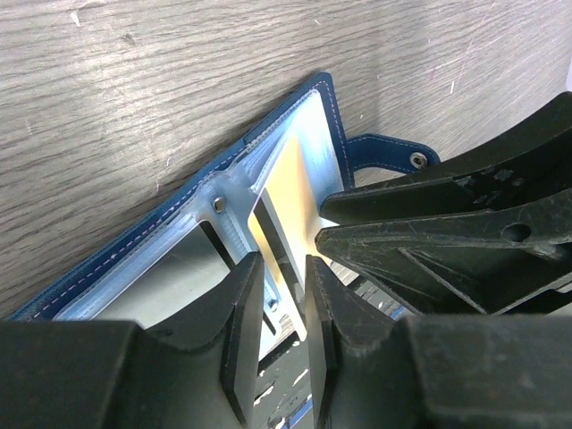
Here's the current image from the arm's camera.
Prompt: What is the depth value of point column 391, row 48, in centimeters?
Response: 21.2 centimeters or so.

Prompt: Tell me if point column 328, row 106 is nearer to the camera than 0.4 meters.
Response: Yes

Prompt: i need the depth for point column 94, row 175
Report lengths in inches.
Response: Point column 94, row 175 sits about 4.8 inches away.

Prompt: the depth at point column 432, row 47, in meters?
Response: I'd estimate 0.244 meters.

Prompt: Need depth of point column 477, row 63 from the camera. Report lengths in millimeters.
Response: It's roughly 298 millimeters from the lens.

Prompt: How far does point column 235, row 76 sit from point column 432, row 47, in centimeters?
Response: About 15.7 centimeters, straight-line.

